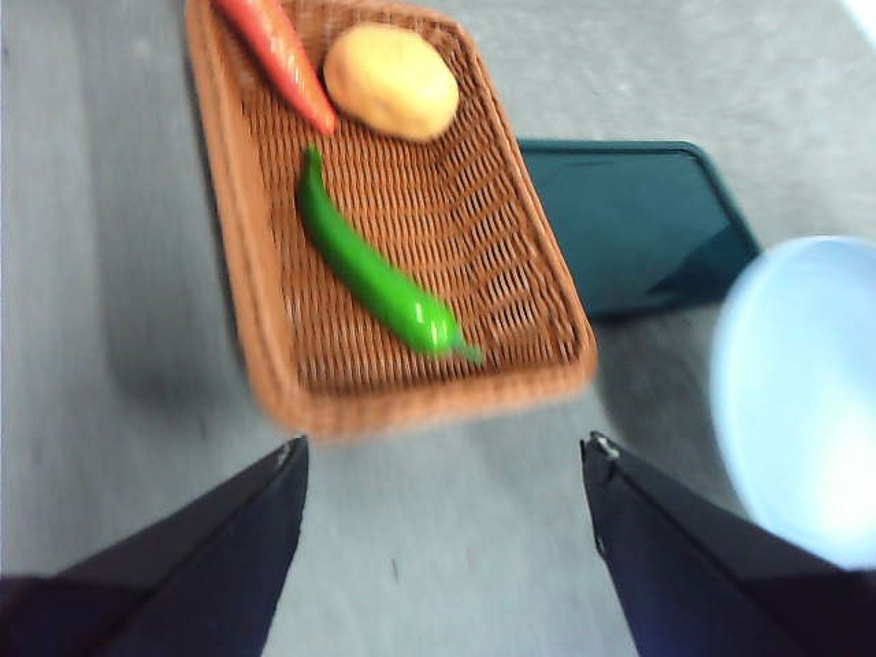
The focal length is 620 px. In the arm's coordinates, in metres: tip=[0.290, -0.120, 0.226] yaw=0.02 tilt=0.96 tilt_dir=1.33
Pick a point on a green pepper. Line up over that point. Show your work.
Green pepper: pixel (377, 274)
Spot straight below the gripper: (296, 603)
Error right in the image ≈ 0.016 m
Error up in the image ≈ 0.169 m
Image right, in the arm's axes = (cos(yaw), sin(yaw)) = (cos(0.02), sin(0.02)) = (1.000, 0.020)
Image up, in the arm's axes = (-sin(yaw), cos(yaw)) = (-0.020, 1.000)
Move = error right × image right + error up × image up = 0.016 × (1.000, 0.020) + 0.169 × (-0.020, 1.000) = (0.013, 0.169) m
New position = tip + move = (0.290, -0.120) + (0.013, 0.169) = (0.303, 0.049) m
Length of the move = √(0.013² + 0.169²) = 0.169 m
Already lined up (within 0.02 m)? 0.169 ≥ 0.02, so no
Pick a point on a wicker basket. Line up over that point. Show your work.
Wicker basket: pixel (233, 247)
Spot straight below the gripper: (296, 603)
Error right in the image ≈ -0.061 m
Error up in the image ≈ 0.152 m
Image right, in the arm's axes = (cos(yaw), sin(yaw)) = (cos(0.02), sin(0.02)) = (1.000, 0.020)
Image up, in the arm's axes = (-sin(yaw), cos(yaw)) = (-0.020, 1.000)
Move = error right × image right + error up × image up = -0.061 × (1.000, 0.020) + 0.152 × (-0.020, 1.000) = (-0.064, 0.151) m
New position = tip + move = (0.290, -0.120) + (-0.064, 0.151) = (0.226, 0.031) m
Length of the move = √((-0.064)² + 0.151²) = 0.164 m
Already lined up (within 0.02 m)? 0.164 ≥ 0.02, so no
